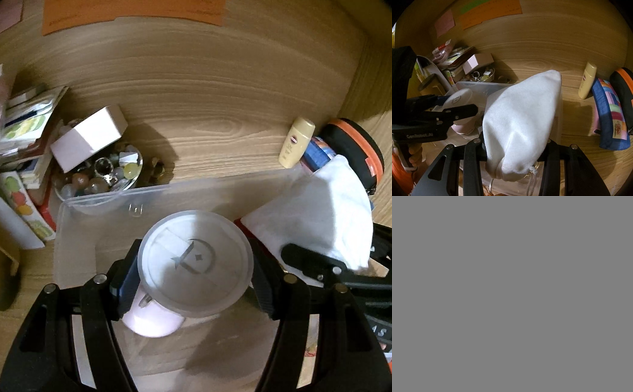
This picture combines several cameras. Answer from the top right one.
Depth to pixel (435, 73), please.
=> Approx. 230 millimetres.
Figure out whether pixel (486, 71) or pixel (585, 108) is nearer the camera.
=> Pixel (585, 108).
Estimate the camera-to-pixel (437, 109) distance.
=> Approx. 164 millimetres.
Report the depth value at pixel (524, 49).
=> Approx. 218 millimetres.
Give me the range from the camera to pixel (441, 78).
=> Approx. 240 millimetres.
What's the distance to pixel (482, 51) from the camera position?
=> Approx. 259 millimetres.
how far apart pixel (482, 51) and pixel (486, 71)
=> Approx. 77 millimetres.
